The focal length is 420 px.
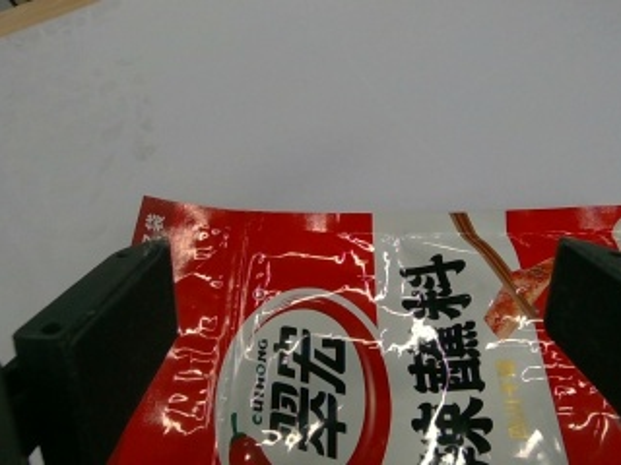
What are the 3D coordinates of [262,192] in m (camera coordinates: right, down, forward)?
(-0.025, -0.021, 0.219)

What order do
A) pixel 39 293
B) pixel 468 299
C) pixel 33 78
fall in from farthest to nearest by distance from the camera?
pixel 33 78 > pixel 39 293 > pixel 468 299

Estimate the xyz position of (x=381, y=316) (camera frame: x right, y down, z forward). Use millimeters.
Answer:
(28, 34, 169)

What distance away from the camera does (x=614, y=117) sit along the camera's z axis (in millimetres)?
226

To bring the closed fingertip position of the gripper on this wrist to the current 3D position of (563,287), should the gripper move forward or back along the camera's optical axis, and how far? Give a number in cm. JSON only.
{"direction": "back", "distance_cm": 2.3}

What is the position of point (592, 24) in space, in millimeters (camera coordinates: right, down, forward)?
(184, -136, 270)

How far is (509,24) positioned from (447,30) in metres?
0.04

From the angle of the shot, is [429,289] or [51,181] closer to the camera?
[429,289]

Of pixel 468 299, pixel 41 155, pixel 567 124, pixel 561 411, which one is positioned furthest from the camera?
pixel 41 155

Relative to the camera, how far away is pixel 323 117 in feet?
0.80

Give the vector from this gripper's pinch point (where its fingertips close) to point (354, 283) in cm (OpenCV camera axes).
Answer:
(0.8, 1.4, 6.3)

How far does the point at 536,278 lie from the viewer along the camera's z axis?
0.521 ft

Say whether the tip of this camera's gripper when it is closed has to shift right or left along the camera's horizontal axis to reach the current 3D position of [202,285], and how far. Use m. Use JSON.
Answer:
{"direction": "left", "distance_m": 0.055}

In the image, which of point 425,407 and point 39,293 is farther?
point 39,293

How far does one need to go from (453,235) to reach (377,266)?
0.04 meters

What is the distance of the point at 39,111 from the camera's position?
269 millimetres

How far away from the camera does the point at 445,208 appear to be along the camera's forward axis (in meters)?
0.20

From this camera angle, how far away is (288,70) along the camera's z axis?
0.887 ft

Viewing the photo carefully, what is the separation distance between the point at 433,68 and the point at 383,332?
0.18 meters

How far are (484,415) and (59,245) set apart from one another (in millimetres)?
207

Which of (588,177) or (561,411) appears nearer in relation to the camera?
(561,411)

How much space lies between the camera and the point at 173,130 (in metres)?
0.25

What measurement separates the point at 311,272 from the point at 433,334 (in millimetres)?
55

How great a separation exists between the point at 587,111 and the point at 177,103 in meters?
0.24

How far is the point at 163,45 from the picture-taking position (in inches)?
11.64

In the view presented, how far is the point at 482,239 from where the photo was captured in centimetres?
17.6

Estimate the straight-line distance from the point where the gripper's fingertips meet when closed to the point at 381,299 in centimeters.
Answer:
6.5
